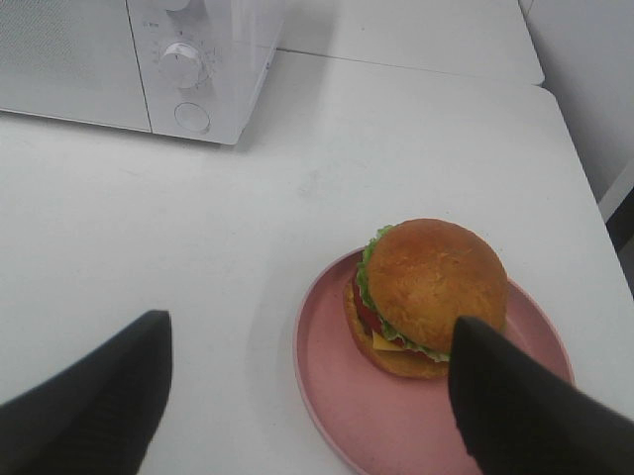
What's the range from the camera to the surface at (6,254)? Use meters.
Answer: 0.432m
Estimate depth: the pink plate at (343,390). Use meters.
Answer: 0.358m
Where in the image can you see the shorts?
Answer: I can't find the shorts in this picture.
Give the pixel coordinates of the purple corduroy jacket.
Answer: The camera can't see the purple corduroy jacket from here.
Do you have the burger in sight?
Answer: yes
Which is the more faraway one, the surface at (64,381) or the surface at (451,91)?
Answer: the surface at (451,91)
